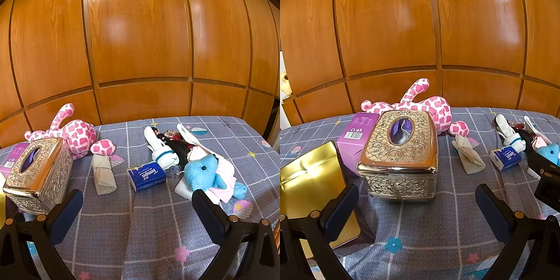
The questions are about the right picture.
How wide does the ornate metal tissue box at pixel (401, 152) measure? [inches] Return JSON.
Answer: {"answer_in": 4.7}
Please identify which of the beige folded cloth at pixel (469, 156) and the ornate metal tissue box at pixel (401, 152) is nearest the camera. Return JSON.
Answer: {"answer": "ornate metal tissue box"}
Tell which is farther away: the purple carton at pixel (356, 134) or the pink spotted plush at pixel (431, 112). Return JSON.
Answer: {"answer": "pink spotted plush"}
At what distance from the camera does the blue tissue pack at pixel (505, 158) appear? [inches] Return JSON.
Answer: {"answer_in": 10.3}
What distance separates the open gold tin at pixel (302, 184) from the camera? [inches] Return JSON.
Answer: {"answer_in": 11.1}
